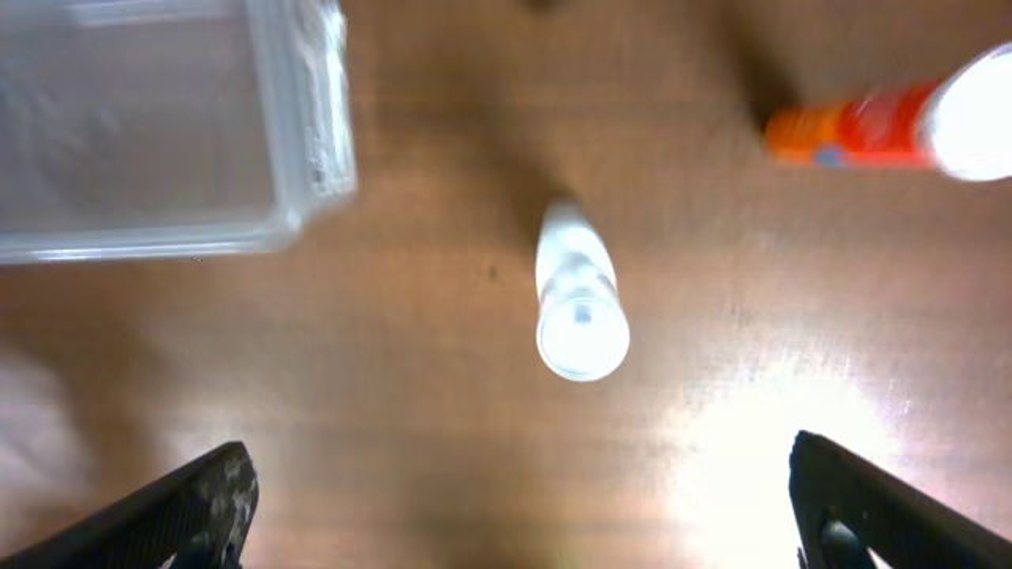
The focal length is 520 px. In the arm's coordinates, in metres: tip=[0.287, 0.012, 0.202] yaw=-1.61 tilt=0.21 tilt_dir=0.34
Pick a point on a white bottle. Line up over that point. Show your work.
White bottle: pixel (581, 321)
Where the gripper would land: (532, 259)
Gap right in the image ~ 0.020 m
Gap up in the image ~ 0.005 m (measured in the arm's xy plane; from this camera angle, the point appears below the landing spot)
Image right, in the arm's axes = (cos(yaw), sin(yaw)) = (cos(-1.61), sin(-1.61)) = (-0.039, -0.999)
Image up, in the arm's axes = (-sin(yaw), cos(yaw)) = (0.999, -0.039)
Move = gap right * image right + gap up * image up = 0.020 * (-0.039, -0.999) + 0.005 * (0.999, -0.039) = (0.004, -0.020) m
Goal = tip + move = (0.287, 0.012) + (0.004, -0.020) = (0.291, -0.008) m
Distance to move = sqrt(0.004**2 + (-0.020)**2) = 0.02040 m
Already lined up (within 0.02 m)? 0.02040 >= 0.02, so no
